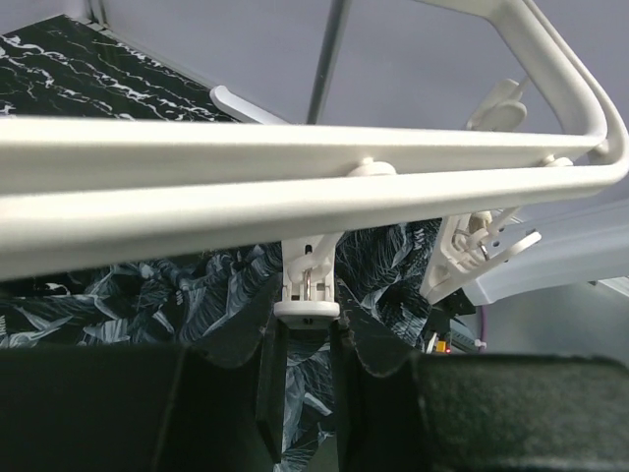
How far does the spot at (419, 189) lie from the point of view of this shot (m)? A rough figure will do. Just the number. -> 0.09
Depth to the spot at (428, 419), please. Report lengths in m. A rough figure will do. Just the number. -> 0.03
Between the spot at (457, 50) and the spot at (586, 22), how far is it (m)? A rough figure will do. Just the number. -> 0.14
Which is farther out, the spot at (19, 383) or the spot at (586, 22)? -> spot at (586, 22)
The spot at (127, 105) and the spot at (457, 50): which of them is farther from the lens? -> spot at (127, 105)
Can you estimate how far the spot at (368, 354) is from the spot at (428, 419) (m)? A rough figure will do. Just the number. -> 0.05
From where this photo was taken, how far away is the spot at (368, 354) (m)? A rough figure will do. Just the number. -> 0.08
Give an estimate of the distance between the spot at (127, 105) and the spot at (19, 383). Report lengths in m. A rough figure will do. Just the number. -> 0.68
